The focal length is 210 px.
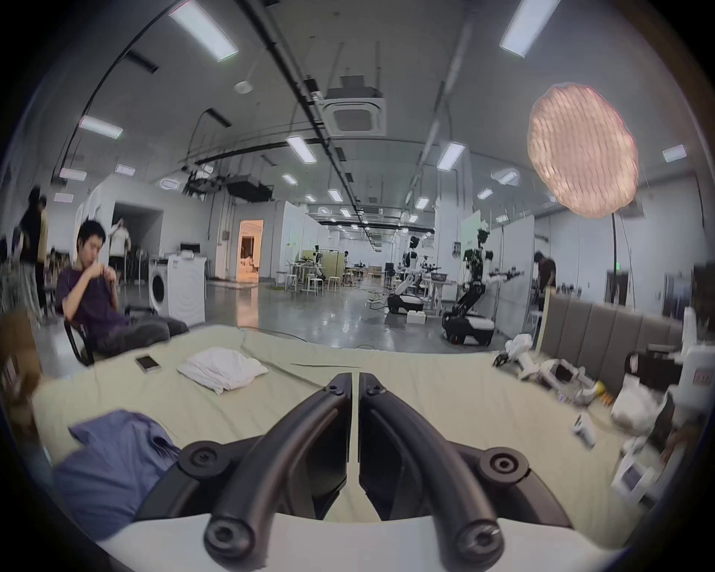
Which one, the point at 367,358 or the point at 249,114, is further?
the point at 249,114

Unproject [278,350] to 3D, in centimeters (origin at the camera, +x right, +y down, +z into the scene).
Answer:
(-34.6, 27.7, 85.5)

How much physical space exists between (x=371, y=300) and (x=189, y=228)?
20.350 feet

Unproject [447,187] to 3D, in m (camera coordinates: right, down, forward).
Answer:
(2.649, -2.930, 5.426)

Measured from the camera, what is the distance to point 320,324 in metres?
3.046

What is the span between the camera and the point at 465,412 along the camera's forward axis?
19.83 inches

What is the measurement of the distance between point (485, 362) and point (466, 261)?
2.085m

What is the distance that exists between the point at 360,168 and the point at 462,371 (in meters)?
7.430

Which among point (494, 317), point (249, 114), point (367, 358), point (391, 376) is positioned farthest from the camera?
point (249, 114)

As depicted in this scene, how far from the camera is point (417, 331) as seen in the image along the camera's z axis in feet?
9.775

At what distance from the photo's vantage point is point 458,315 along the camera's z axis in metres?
2.536

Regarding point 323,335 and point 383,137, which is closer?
point 323,335

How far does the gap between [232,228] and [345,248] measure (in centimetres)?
401.7

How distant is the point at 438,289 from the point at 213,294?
4967mm

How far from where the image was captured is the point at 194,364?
0.538 meters

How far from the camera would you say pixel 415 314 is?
3433 mm

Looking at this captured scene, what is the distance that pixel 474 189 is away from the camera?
601.6 centimetres

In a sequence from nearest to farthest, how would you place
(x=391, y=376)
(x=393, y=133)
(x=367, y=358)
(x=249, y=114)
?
1. (x=391, y=376)
2. (x=367, y=358)
3. (x=249, y=114)
4. (x=393, y=133)

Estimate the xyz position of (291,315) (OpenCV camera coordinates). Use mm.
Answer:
(-1100, 480, 3341)

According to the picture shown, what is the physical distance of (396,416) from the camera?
0.070 meters

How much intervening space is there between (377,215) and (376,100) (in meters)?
5.402

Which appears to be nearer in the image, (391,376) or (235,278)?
(391,376)

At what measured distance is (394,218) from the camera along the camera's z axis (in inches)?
293.18
